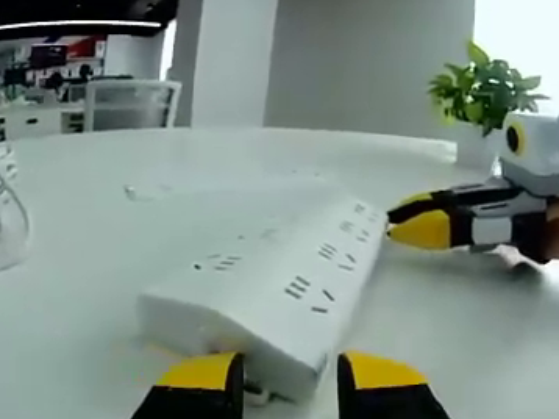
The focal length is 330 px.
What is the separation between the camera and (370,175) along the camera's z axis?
49.9 cm

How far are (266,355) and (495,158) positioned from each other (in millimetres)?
893

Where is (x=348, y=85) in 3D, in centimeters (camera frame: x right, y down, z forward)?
(61.6, -109.6, 272.0)

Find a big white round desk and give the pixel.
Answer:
(3,341)

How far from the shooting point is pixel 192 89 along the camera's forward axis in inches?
95.84

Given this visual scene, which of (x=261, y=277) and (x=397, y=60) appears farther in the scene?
(x=397, y=60)

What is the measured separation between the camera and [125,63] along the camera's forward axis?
454.3 cm

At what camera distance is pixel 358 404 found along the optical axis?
7.4cm

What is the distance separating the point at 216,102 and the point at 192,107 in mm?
207

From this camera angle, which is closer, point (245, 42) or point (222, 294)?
point (222, 294)

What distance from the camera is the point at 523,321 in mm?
170

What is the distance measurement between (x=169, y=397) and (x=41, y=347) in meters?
0.088

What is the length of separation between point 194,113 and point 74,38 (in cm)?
360.1

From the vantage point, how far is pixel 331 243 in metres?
0.193

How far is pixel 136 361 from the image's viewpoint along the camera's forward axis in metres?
0.122

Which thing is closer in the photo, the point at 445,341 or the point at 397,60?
the point at 445,341

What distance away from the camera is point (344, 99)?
9.131 ft

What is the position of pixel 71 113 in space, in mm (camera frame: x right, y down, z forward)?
(-1356, -611, 1756)
